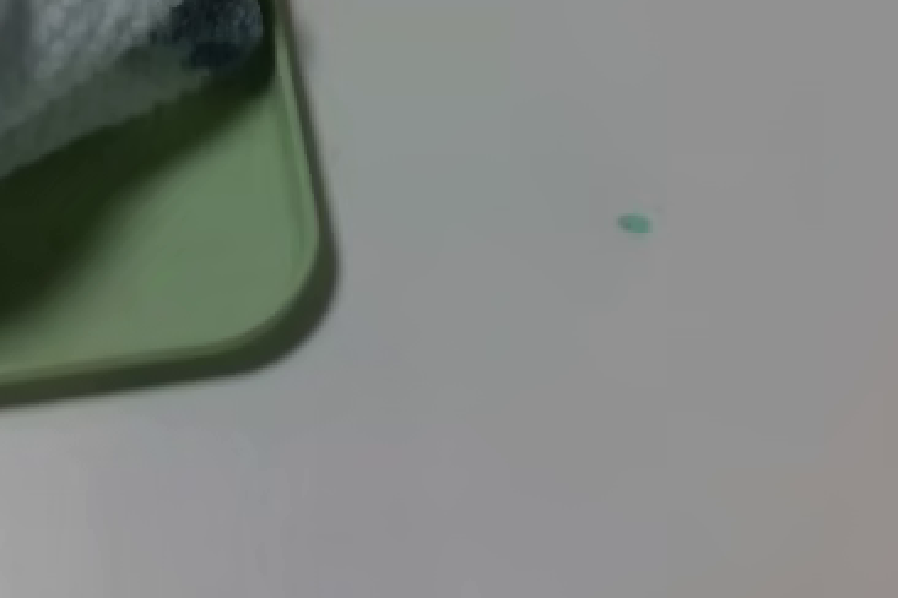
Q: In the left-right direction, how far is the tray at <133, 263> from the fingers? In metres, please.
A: That's 0.064 m left.
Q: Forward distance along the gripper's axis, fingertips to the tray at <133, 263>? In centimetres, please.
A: About 24.9 cm.
